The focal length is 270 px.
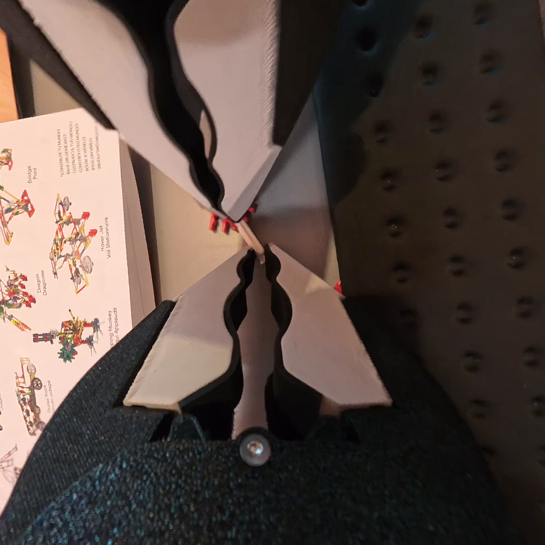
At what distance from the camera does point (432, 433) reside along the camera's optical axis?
0.06m

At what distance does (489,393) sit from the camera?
0.12m

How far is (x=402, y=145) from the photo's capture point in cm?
12.8

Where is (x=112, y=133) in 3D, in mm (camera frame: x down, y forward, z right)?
(-72, 138, -84)

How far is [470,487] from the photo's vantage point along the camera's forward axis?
5.0cm

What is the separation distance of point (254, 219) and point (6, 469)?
22.1 cm

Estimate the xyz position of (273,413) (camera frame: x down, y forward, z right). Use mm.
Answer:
(81, 153, 0)

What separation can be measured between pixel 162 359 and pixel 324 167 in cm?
12.0

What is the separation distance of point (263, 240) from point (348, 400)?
0.10m

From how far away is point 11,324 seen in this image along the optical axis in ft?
0.49

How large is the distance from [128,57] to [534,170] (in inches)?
6.27

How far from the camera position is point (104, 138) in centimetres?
13.9

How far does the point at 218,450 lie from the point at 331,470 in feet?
0.07

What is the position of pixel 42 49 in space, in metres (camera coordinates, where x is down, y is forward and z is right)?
(-0.060, 0.071, -0.062)

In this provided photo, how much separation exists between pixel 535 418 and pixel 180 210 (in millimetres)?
200

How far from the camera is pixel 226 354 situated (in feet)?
0.24

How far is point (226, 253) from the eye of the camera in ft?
0.52

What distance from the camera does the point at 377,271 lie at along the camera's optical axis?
0.13 m
